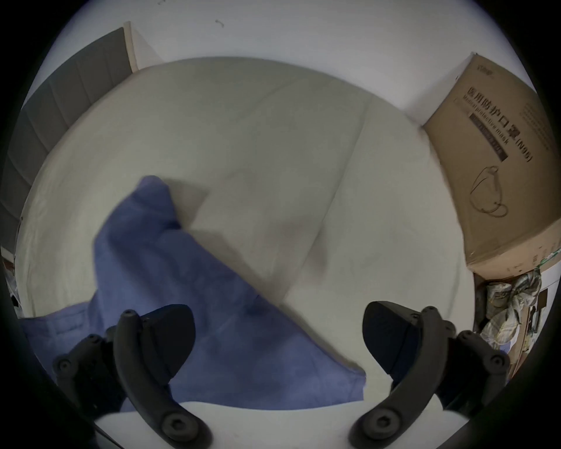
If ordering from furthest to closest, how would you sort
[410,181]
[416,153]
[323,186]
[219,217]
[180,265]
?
[416,153] > [410,181] > [323,186] > [219,217] > [180,265]

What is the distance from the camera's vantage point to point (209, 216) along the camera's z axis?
0.503 ft

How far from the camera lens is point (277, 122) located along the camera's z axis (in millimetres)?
229

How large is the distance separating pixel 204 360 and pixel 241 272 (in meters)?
0.086

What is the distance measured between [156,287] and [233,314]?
0.073 meters

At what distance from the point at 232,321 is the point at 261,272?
0.050m

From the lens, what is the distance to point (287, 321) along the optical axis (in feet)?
0.410

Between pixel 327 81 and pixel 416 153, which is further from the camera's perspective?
pixel 327 81

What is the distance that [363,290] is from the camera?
150mm

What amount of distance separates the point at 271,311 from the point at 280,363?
4.8 centimetres

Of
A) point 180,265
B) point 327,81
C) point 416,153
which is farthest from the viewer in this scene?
point 327,81

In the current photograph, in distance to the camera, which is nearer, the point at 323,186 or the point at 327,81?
the point at 323,186

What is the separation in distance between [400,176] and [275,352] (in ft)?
1.043

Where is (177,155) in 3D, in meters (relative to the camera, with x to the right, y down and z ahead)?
(-0.134, -0.090, 0.176)

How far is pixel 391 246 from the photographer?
0.177 metres

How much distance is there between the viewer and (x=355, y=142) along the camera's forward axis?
0.245 m

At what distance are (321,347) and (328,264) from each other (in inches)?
3.17

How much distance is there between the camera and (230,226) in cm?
15.3

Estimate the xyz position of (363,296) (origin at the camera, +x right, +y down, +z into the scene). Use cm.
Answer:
(8.5, 7.3, 14.7)

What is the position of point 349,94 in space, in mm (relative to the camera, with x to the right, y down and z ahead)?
(199, -378, 357)

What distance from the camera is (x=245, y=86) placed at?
0.904ft

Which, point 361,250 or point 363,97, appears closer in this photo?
point 361,250

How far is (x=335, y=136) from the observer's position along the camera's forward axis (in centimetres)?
24.1
